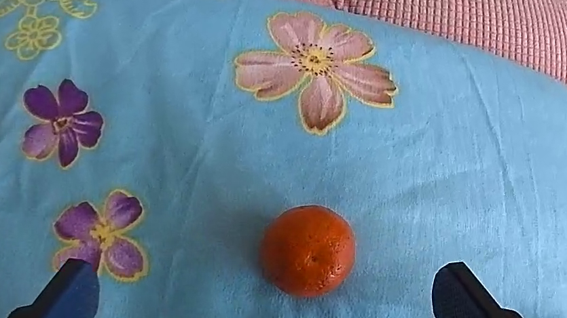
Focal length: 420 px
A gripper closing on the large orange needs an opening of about 3.5 cm.
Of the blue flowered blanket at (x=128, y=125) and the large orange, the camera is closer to the large orange.
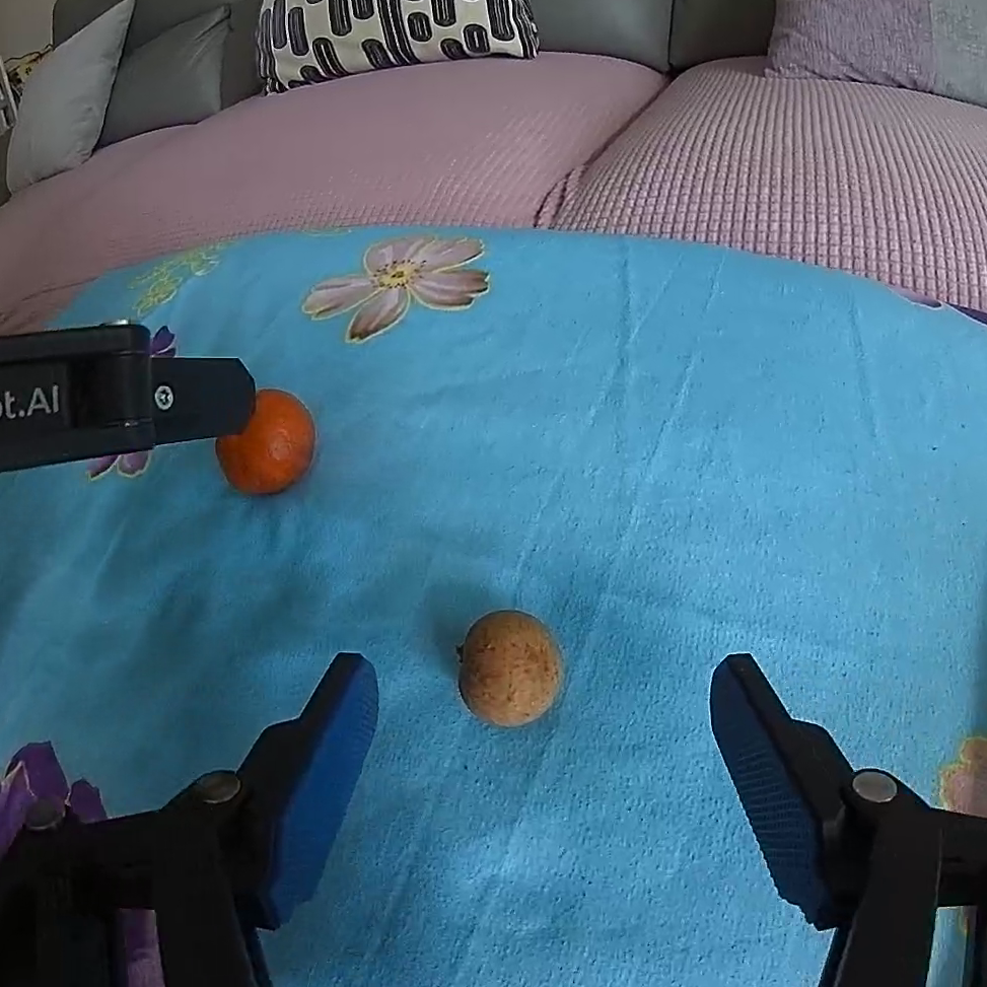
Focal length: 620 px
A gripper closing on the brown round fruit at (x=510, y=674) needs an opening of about 2.3 cm.
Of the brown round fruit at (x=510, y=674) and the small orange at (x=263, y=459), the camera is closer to the brown round fruit.
